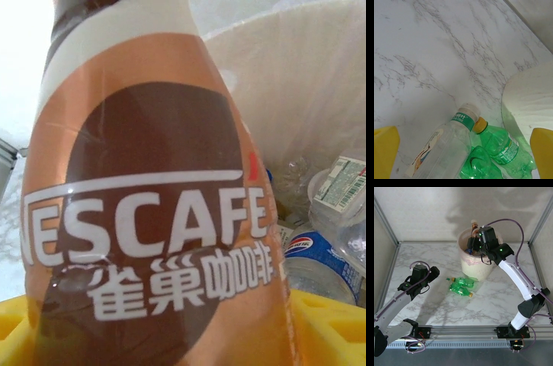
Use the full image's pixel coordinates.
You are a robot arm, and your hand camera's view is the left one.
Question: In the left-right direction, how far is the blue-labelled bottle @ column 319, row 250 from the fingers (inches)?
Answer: The lateral offset of the blue-labelled bottle @ column 319, row 250 from the gripper fingertips is 3.6 in right.

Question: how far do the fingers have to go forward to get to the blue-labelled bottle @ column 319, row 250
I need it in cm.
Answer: Along where the gripper points, the separation between its tips and the blue-labelled bottle @ column 319, row 250 is 9.2 cm.

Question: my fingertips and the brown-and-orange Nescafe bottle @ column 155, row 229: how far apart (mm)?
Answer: Measured at the fingertips, my distance to the brown-and-orange Nescafe bottle @ column 155, row 229 is 48 mm.

